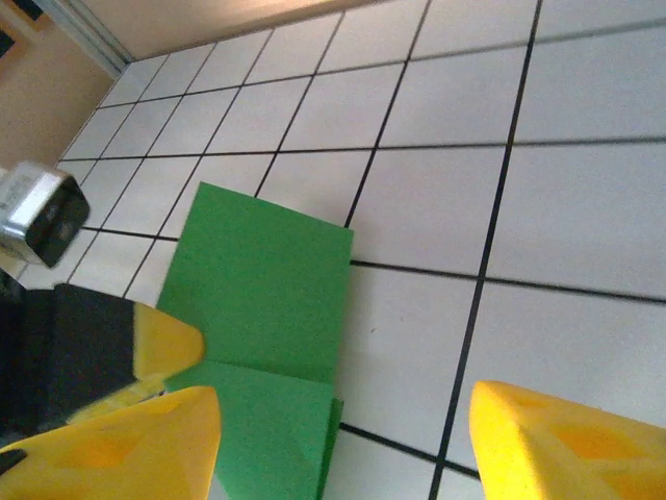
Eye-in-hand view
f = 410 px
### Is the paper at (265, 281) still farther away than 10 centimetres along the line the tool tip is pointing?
yes

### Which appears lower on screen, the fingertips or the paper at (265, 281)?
the fingertips

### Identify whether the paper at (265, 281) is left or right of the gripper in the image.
left

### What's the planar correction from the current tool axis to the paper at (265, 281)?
left by 4.0 centimetres, then down by 4.6 centimetres

